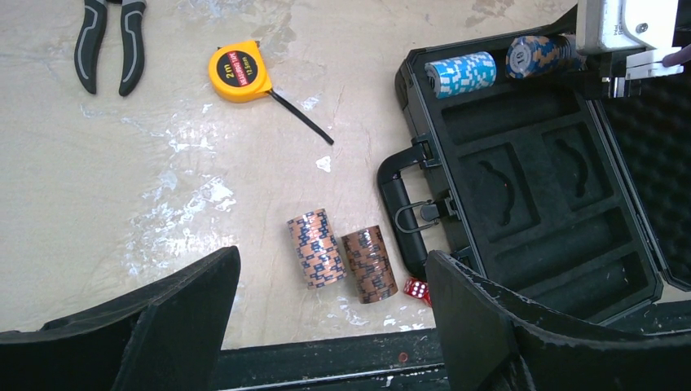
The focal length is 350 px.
(1) Tell me the sideways offset of the handle at (130, 28) relative to the end effector.
Solution: 0.212 meters left.
(2) What direction, left or right, puts the gripper in line with the yellow tape measure at (240, 81)?
Solution: Left.
(3) Does aligning the hand with the dice at (415, 289) involve moving right?
Solution: Yes.
